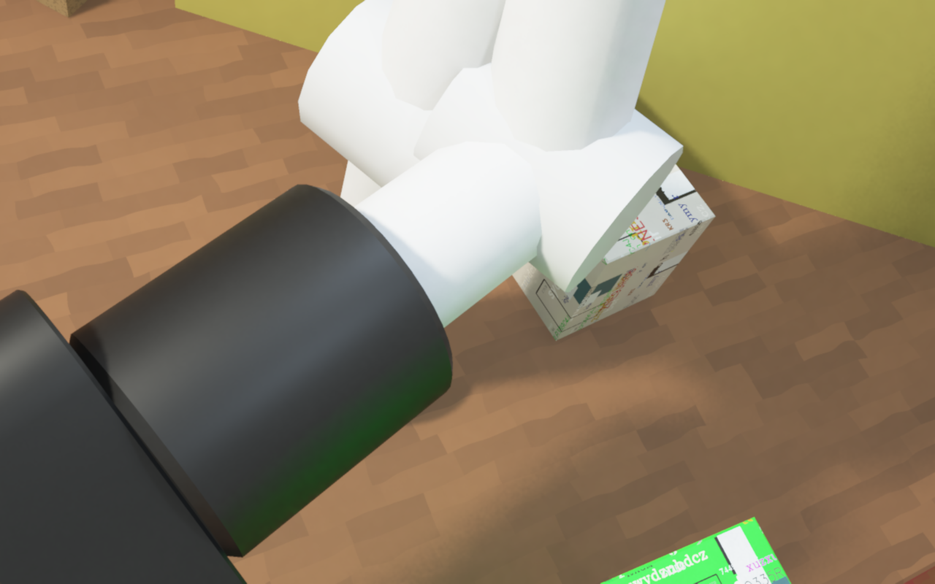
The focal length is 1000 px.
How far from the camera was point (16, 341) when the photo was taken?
225 millimetres

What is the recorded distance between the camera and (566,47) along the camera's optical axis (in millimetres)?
264

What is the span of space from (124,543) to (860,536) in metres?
0.394

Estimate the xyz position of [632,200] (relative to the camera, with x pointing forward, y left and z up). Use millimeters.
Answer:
(289, -48, 26)

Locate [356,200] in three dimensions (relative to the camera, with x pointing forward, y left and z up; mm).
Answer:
(358, 40, 33)

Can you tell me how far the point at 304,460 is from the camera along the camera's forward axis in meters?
0.248

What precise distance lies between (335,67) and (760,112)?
318 mm

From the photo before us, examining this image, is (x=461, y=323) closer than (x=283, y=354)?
No

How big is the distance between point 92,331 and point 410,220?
87 mm

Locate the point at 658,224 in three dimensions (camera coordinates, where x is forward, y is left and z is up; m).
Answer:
(0.476, -0.091, 0.032)

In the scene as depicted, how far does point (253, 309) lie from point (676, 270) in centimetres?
36.5

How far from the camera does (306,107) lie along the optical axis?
0.325m

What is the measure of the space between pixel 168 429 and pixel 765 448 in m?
0.370

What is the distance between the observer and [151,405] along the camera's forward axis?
23.1 centimetres

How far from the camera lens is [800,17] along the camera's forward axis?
499 millimetres

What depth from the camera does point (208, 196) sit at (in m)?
0.519

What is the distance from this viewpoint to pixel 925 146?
554mm

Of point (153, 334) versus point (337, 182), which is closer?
point (153, 334)

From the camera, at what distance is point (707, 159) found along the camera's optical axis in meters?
0.596

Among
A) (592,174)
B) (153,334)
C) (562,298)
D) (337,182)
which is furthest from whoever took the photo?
(337,182)

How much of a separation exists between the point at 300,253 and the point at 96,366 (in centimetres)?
5.5

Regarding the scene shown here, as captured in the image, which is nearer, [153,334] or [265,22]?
[153,334]

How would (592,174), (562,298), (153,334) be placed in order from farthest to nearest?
(562,298) → (592,174) → (153,334)
